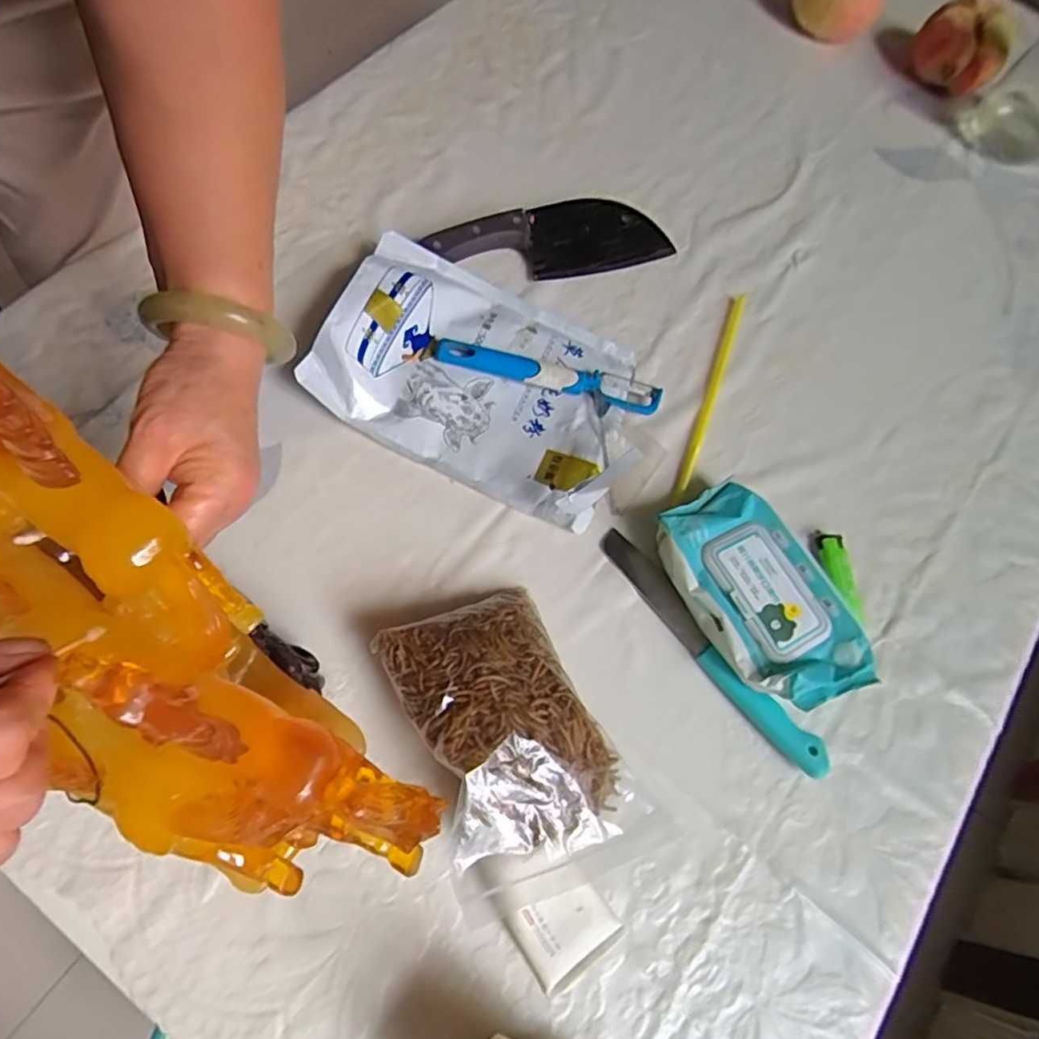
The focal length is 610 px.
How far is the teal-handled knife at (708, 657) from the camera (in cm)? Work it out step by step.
Opposite edges: (603, 535), (824, 774)
Physical span parallel to the image plane: about 23.1 cm
Span in pixels = sqrt((824 - 603)^2 + (774 - 535)^2) = 326 px
Depth = focal length * physical span / span in pixels = 610 * 23.1 / 326 = 43.2 cm
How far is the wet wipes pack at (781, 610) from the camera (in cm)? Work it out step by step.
Opposite edges: (694, 498), (835, 699)
Physical span parallel to the image plane: about 17.6 cm
Span in pixels = sqrt((835 - 694)^2 + (699 - 498)^2) = 246 px
Depth = focal length * physical span / span in pixels = 610 * 17.6 / 246 = 43.6 cm
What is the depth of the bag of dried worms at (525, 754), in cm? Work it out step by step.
Opposite edges: (494, 591), (597, 880)
Physical span parallel to the image plane: about 19.1 cm
Span in pixels = sqrt((597 - 494)^2 + (880 - 591)^2) = 307 px
Depth = focal length * physical span / span in pixels = 610 * 19.1 / 307 = 38.0 cm
